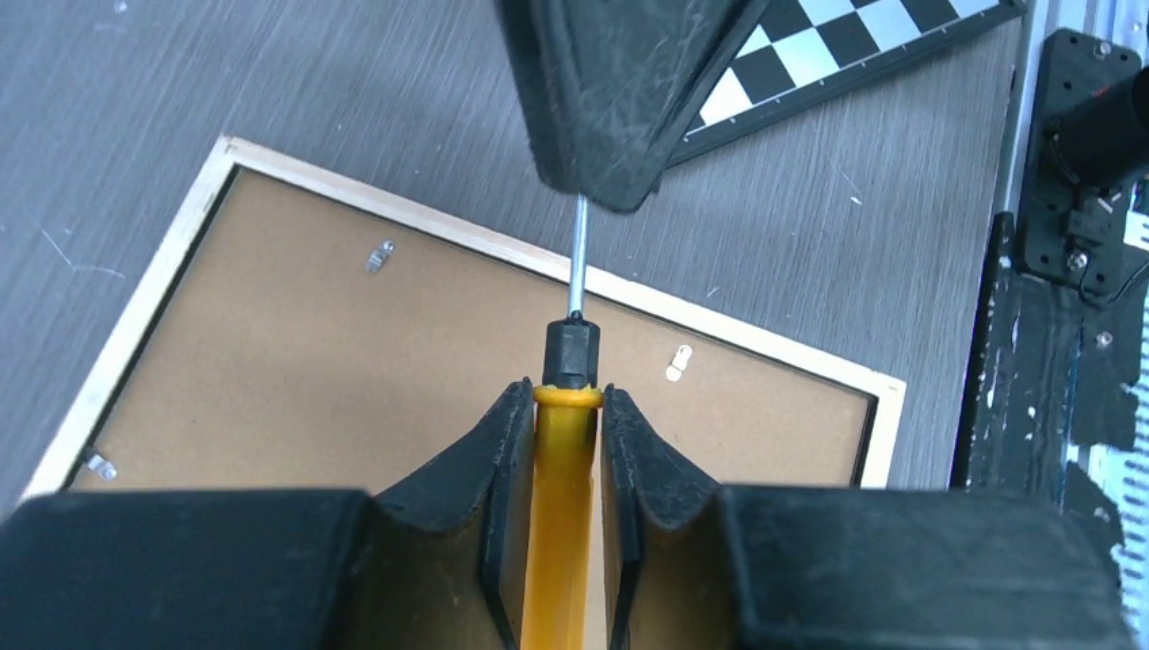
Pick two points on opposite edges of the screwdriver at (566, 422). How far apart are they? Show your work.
Actual span ≈ 1.2 cm
Edge pixels: (535, 421), (596, 424)
Span in the image = √((596 - 535)² + (424 - 421)²) = 61 px
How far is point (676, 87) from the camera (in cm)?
9.9
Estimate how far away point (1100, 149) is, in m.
0.378
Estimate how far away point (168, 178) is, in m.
0.353
